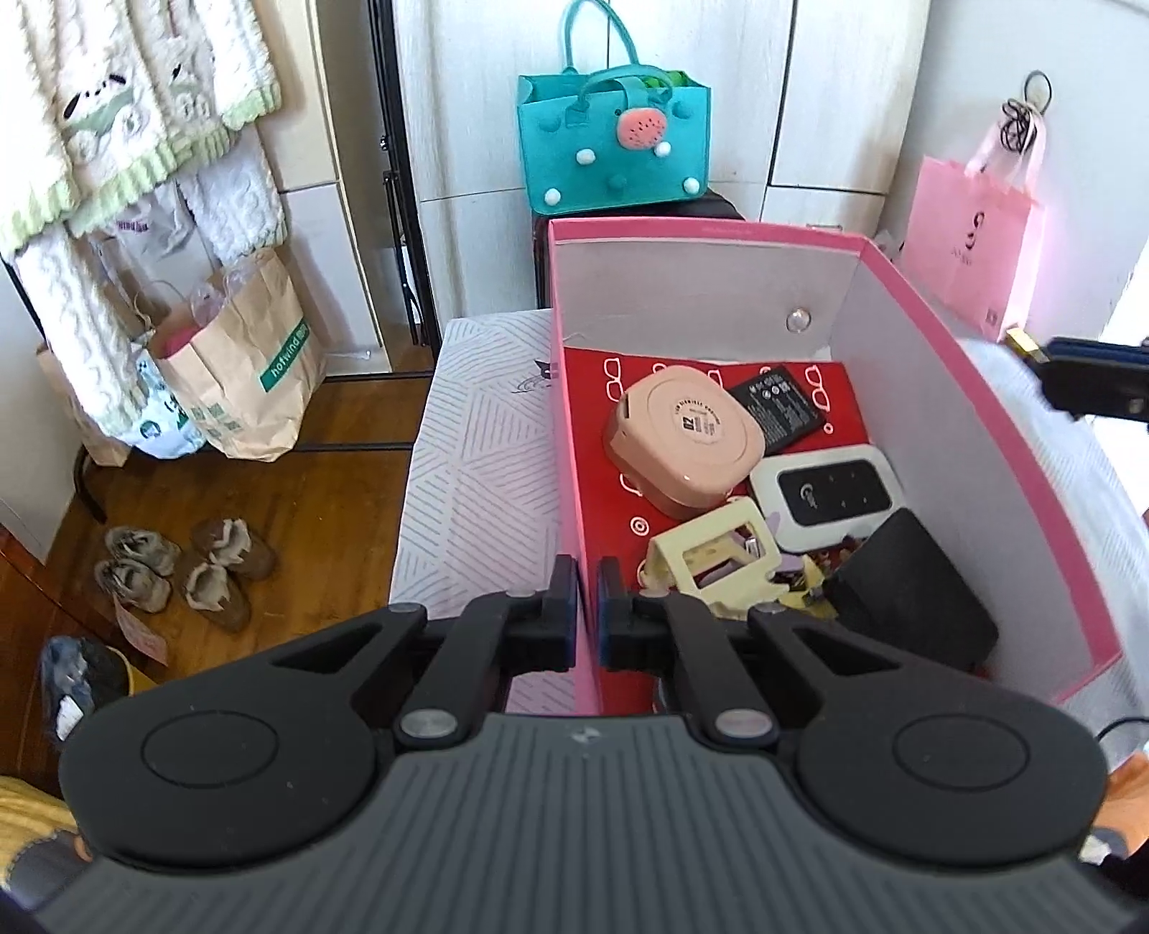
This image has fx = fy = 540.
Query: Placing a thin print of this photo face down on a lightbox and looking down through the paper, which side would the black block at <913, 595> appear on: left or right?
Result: left
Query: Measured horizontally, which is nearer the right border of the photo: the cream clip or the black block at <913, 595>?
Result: the black block
